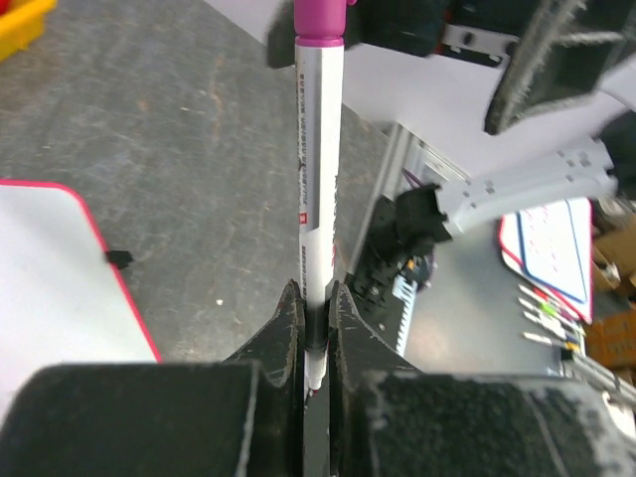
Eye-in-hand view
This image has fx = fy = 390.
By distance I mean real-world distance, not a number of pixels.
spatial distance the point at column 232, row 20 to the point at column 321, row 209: 0.714 m
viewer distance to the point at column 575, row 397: 0.032 m
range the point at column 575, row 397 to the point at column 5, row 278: 0.390 m
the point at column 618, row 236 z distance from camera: 2.361 m
